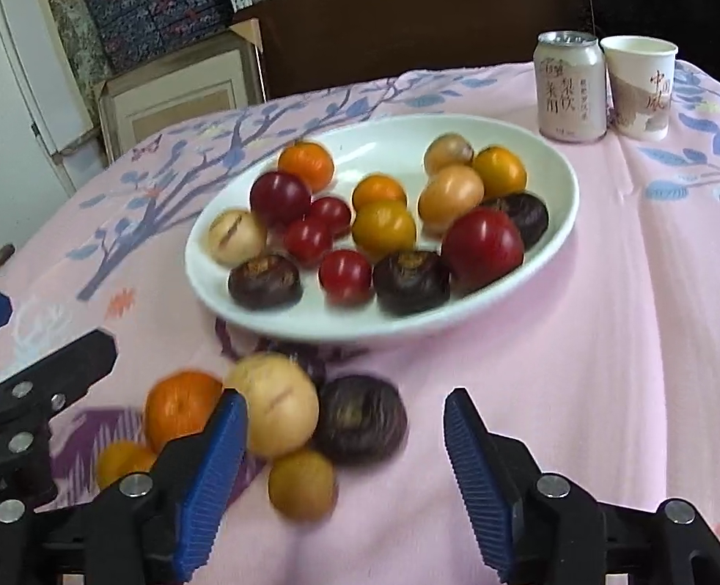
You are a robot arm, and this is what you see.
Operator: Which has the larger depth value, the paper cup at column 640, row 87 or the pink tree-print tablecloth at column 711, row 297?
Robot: the paper cup
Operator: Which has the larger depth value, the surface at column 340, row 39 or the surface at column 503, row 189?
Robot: the surface at column 340, row 39
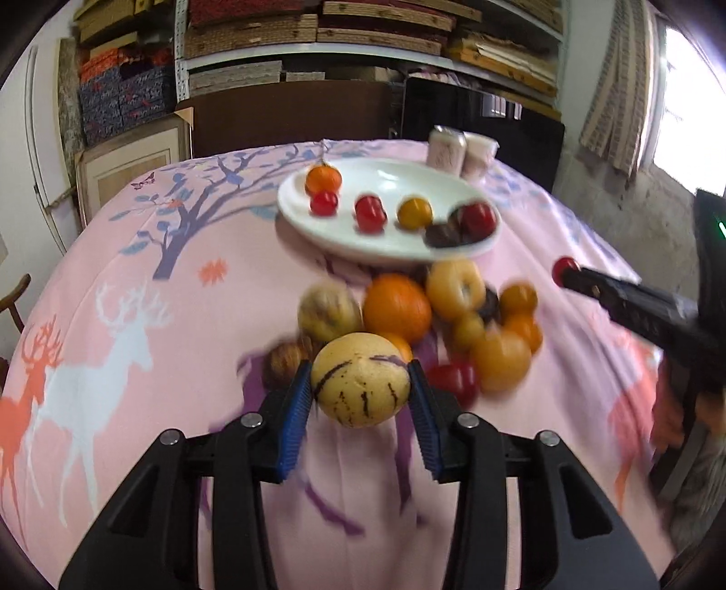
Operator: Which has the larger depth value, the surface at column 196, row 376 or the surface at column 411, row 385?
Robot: the surface at column 196, row 376
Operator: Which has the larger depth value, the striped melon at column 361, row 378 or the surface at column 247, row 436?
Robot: the striped melon at column 361, row 378
